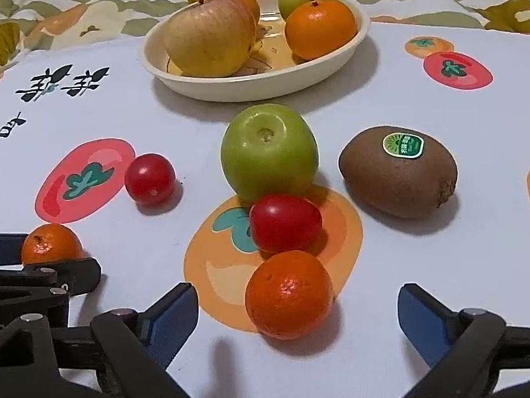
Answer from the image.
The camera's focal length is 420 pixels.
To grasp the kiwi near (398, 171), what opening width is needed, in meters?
0.064 meters.

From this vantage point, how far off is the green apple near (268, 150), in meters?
0.205 meters.

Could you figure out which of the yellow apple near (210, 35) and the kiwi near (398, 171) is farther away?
The yellow apple.

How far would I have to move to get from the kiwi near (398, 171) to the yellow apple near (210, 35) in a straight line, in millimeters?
173 millimeters.

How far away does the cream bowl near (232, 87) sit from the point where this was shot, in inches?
10.7 inches.

